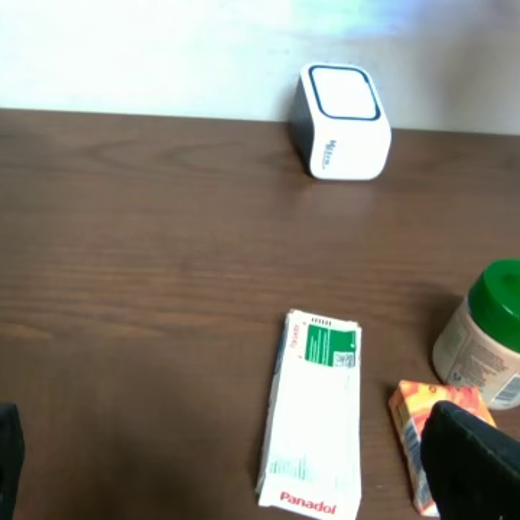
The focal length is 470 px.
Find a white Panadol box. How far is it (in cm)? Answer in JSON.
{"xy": [311, 460], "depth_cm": 25.5}
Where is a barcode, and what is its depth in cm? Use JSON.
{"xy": [519, 382], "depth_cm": 28.8}
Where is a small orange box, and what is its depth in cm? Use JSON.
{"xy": [416, 396], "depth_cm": 28.7}
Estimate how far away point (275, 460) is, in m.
0.253
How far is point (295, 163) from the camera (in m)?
0.544
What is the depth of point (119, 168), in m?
0.497
